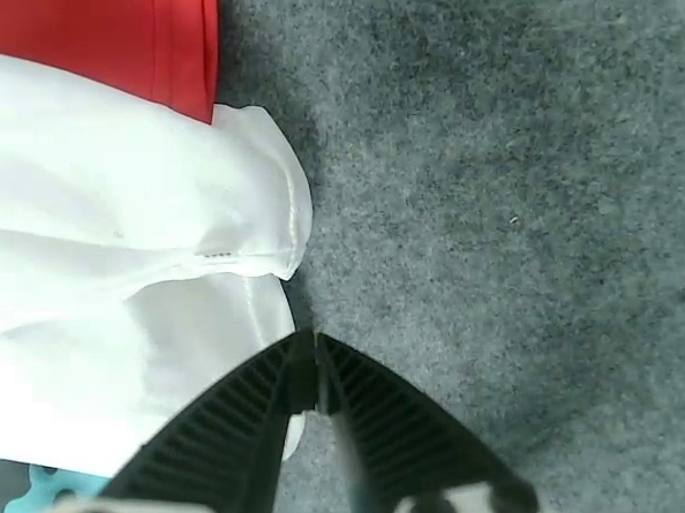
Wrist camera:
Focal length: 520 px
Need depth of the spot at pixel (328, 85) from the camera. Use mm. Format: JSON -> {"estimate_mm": 213}
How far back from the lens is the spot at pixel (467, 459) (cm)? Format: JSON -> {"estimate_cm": 8.5}
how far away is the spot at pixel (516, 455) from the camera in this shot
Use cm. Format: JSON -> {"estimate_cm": 25.1}
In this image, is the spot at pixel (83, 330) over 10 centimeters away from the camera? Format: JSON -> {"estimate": true}
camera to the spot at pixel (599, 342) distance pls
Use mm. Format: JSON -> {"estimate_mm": 236}
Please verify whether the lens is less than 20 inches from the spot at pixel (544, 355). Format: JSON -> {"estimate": true}
